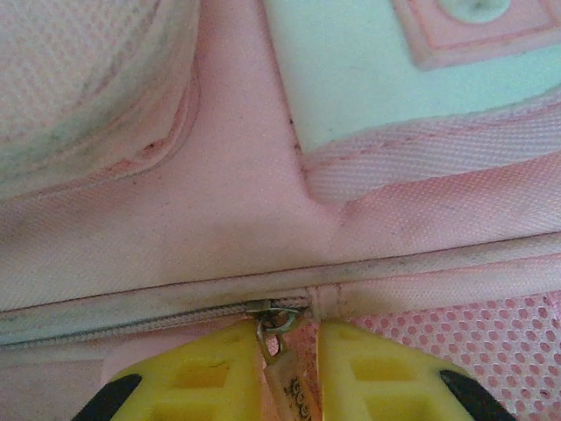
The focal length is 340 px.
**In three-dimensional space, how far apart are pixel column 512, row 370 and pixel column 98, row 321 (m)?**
0.109 meters

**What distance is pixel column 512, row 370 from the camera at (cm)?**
9.0 centimeters

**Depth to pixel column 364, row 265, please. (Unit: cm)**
8.6 centimeters

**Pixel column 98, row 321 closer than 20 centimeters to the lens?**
yes

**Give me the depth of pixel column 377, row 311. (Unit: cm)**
8.6 centimeters

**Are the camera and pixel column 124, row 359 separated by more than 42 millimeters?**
yes

